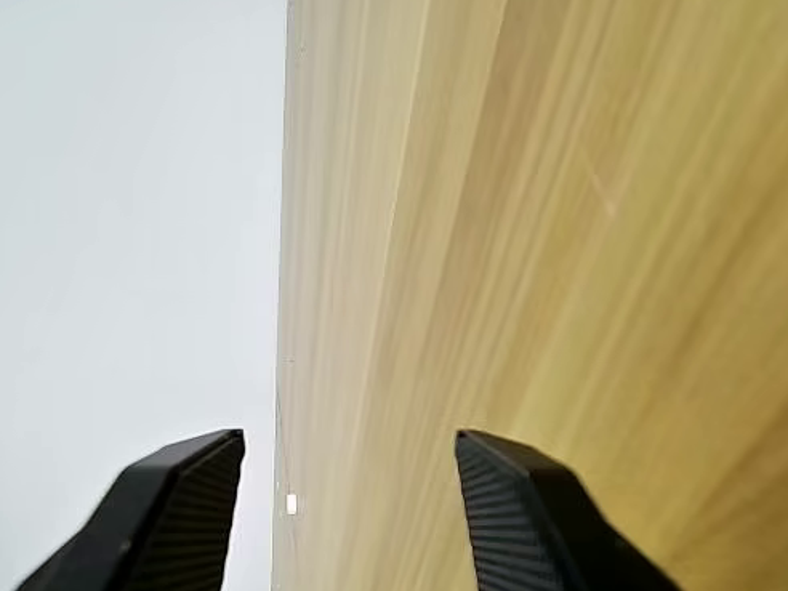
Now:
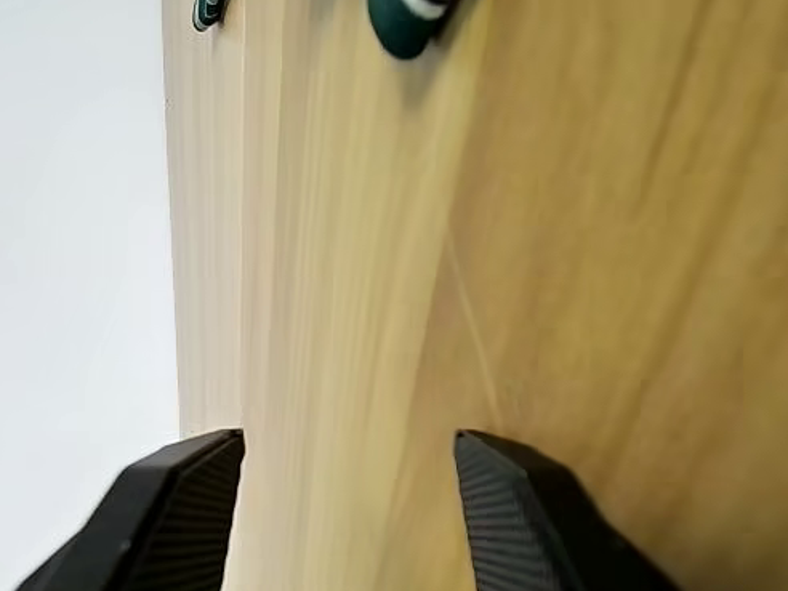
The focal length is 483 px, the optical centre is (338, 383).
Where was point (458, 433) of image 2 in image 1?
on the gripper
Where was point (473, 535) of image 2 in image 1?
on the gripper
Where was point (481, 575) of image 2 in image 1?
on the gripper
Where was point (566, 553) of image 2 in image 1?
on the gripper
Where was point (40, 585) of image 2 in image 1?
on the gripper
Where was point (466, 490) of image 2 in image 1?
on the gripper
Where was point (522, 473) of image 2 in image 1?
on the gripper
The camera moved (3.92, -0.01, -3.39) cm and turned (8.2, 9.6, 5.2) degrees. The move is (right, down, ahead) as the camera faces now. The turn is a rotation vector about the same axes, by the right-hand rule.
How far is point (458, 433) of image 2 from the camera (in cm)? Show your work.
Same point in image 1: it moves with the camera, so can't triangulate
Depth by eye ~ 11.1 cm
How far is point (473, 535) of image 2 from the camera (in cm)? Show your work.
Same point in image 1: it moves with the camera, so can't triangulate
Depth by eye ~ 9.4 cm
